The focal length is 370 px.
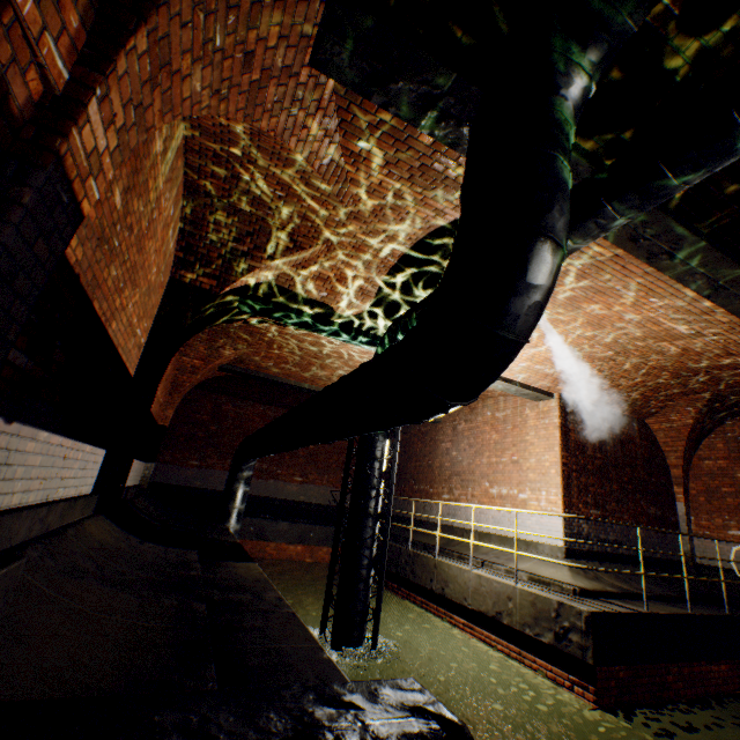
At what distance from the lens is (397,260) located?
5.98 metres

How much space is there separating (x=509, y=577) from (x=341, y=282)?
678 centimetres

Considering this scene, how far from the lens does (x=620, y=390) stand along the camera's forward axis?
379 inches

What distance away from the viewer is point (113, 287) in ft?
11.2

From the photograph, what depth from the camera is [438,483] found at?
13.4 m

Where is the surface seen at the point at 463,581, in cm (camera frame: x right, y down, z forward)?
(200, 454, 797)

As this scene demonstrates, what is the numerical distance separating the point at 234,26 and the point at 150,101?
0.75 metres

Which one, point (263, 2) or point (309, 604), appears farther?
point (309, 604)

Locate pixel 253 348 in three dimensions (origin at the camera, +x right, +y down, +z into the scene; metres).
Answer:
(-3.30, -0.61, 10.49)

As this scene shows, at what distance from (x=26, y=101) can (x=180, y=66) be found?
1.09m

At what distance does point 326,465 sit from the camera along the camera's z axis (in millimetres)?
16844

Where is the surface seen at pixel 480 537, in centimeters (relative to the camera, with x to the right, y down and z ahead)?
(322, 488, 1080)

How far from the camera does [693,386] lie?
29.9 ft

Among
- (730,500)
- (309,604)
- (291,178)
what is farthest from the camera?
(309,604)

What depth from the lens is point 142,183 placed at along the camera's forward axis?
338 centimetres

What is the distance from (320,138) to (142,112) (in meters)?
2.08

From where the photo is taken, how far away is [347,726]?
4.57 feet

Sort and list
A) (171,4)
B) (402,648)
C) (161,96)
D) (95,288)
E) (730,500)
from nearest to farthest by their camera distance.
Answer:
1. (171,4)
2. (161,96)
3. (95,288)
4. (402,648)
5. (730,500)

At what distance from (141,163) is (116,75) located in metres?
1.70

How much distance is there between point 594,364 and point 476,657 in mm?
6667

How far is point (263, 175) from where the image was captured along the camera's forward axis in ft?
15.4

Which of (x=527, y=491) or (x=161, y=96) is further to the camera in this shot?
(x=527, y=491)

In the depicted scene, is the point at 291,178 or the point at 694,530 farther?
the point at 694,530
